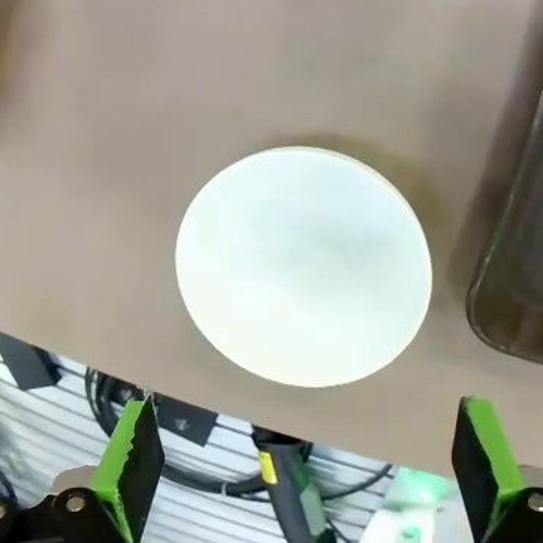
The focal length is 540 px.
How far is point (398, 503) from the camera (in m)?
0.530
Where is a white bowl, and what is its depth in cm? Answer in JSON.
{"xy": [305, 265], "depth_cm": 23.9}
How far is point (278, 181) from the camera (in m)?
0.219
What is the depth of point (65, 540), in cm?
8.6
